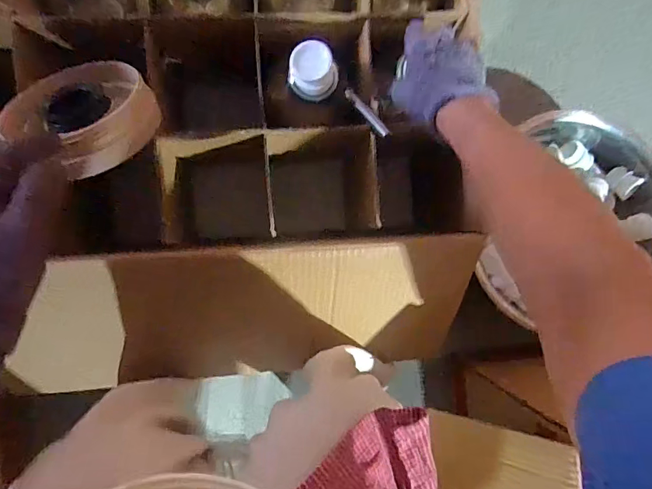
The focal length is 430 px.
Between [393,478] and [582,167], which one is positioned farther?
[582,167]

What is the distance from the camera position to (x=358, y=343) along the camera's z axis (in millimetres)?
594

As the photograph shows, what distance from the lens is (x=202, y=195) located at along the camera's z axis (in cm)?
63.2

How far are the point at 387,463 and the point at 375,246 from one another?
0.238 metres

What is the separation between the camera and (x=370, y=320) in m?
0.565

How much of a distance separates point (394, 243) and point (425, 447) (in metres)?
0.238

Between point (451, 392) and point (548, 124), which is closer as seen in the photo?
point (548, 124)

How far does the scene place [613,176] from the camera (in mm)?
703

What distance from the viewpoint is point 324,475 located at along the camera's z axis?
24.5cm

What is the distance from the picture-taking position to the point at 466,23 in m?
0.493

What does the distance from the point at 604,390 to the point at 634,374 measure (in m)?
0.015

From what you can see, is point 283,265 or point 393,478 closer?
point 393,478

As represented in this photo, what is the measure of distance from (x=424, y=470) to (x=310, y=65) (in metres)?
0.371

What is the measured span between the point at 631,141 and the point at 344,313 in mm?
560

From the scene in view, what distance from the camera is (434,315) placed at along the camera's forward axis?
0.566m

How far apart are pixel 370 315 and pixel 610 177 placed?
1.578 ft

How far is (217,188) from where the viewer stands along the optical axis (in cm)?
63.3

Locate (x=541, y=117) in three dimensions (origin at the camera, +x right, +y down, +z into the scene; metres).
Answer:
(0.318, -0.187, 0.630)

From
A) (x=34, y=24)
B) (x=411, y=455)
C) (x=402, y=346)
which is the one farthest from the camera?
(x=402, y=346)

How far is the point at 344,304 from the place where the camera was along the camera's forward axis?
1.743ft

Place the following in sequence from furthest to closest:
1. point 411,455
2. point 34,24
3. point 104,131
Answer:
point 34,24 → point 104,131 → point 411,455

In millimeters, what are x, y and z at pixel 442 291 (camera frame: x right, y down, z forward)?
(144, 58, 530)

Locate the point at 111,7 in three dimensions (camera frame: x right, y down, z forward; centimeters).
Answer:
(-24.1, -26.7, 48.2)
